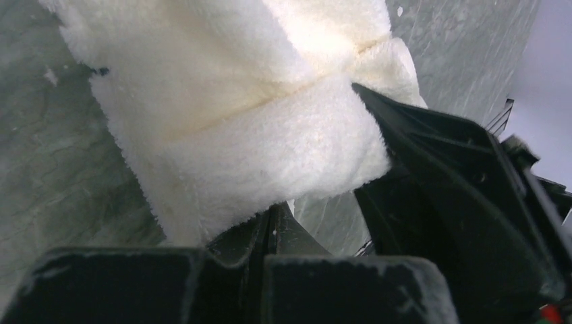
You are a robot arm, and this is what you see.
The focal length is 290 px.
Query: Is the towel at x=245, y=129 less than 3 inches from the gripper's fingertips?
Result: Yes
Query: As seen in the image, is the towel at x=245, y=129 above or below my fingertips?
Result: Above
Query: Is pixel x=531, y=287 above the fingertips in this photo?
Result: No
